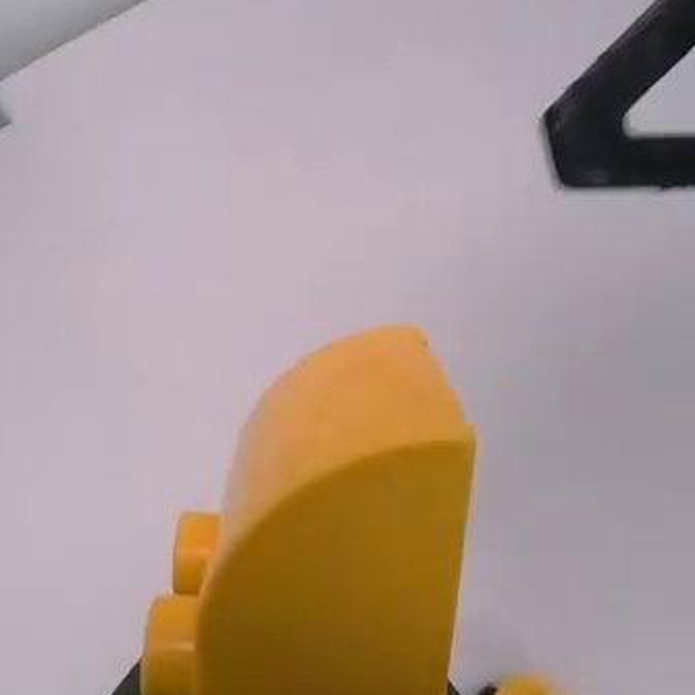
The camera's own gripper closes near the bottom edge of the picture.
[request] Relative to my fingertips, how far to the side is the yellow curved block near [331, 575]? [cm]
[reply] Probably 0.3 centimetres to the right.
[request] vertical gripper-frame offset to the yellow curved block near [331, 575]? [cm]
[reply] Jog 3.3 centimetres up.
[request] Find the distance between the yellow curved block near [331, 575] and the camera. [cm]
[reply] The yellow curved block near [331, 575] sits about 6.2 centimetres away.
